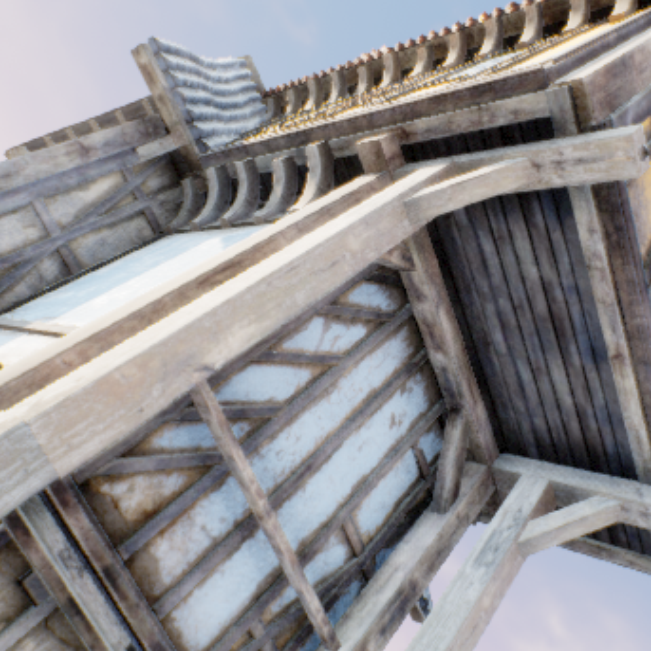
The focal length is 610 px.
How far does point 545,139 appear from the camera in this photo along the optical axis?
3.60 meters

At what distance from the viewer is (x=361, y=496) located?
15.9 feet

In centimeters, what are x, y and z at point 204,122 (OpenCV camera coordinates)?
(-128, -223, 661)

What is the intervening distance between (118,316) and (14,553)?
4.03 ft

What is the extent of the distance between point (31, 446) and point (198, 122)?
15.7 feet

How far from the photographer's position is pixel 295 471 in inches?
175

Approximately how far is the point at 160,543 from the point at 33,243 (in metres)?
3.30

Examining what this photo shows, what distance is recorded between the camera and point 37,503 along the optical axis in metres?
2.53

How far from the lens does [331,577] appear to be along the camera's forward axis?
4716mm

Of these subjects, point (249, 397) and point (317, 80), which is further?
point (317, 80)

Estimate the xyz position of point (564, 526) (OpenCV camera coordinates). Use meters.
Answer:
(1.81, 1.49, 4.55)

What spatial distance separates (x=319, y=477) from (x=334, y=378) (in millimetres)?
707

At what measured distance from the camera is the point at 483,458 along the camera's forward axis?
5357 millimetres

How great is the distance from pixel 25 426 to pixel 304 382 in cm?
227

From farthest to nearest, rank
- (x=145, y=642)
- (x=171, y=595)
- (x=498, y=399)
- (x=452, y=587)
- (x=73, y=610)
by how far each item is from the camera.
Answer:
1. (x=498, y=399)
2. (x=452, y=587)
3. (x=171, y=595)
4. (x=145, y=642)
5. (x=73, y=610)

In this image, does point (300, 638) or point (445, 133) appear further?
point (300, 638)

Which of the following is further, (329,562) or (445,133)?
(329,562)

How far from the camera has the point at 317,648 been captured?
451cm

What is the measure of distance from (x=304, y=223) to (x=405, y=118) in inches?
47.2

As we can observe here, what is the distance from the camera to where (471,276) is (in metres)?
4.64

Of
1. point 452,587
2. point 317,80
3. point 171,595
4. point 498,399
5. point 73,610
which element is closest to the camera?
point 73,610

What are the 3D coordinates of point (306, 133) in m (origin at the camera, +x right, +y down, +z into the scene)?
(-0.14, -1.66, 5.12)

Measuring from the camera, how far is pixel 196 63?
7141mm
